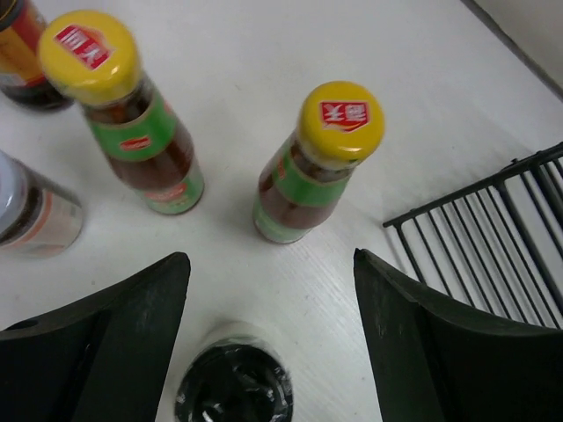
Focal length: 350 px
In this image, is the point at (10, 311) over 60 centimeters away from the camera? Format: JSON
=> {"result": false}
